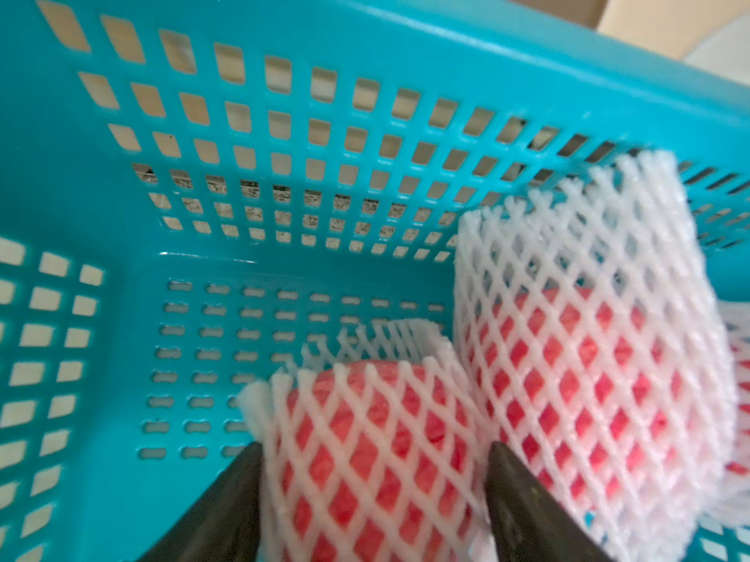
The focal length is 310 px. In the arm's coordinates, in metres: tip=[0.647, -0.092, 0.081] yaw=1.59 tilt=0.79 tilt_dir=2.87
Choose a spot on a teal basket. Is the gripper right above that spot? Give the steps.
Teal basket: at (208, 172)
Spot straight below the gripper: (377, 455)
Gap right in the picture ≈ -0.057 m
Gap up in the picture ≈ 0.081 m
Picture right, in the arm's axes = (cos(yaw), sin(yaw)) = (cos(1.59), sin(1.59)) = (-0.019, 1.000)
Picture up, in the arm's axes = (-sin(yaw), cos(yaw)) = (-1.000, -0.019)
Move = gap right × picture right + gap up × picture up = -0.057 × (-0.019, 1.000) + 0.081 × (-1.000, -0.019) = (-0.080, -0.059) m
Goal = tip + move = (0.647, -0.092) + (-0.080, -0.059) = (0.567, -0.151) m
Length of the move = √((-0.080)² + (-0.059)²) = 0.099 m
Lined up (within 0.02 m)? 0.099 ≥ 0.02, so no
